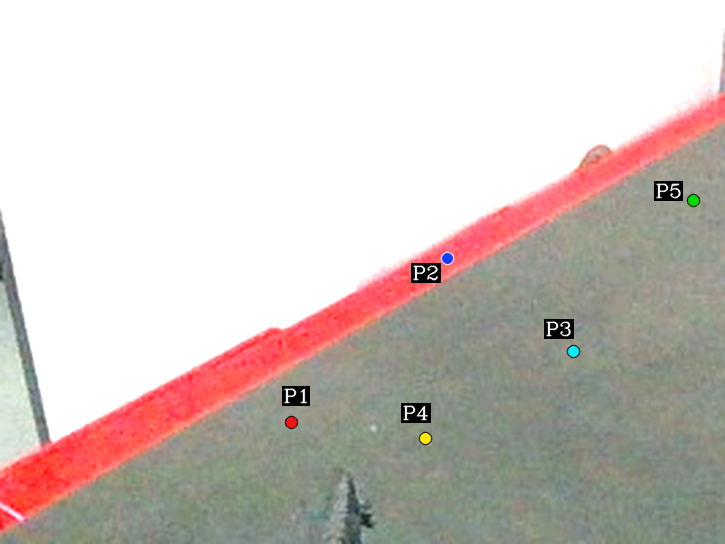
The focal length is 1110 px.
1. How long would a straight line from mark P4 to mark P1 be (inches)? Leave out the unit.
3.2
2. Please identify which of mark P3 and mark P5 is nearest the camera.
mark P3
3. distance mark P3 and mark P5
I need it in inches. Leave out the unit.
11.2
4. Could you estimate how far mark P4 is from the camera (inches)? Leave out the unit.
24.8
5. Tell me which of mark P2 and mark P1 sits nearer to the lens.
mark P1
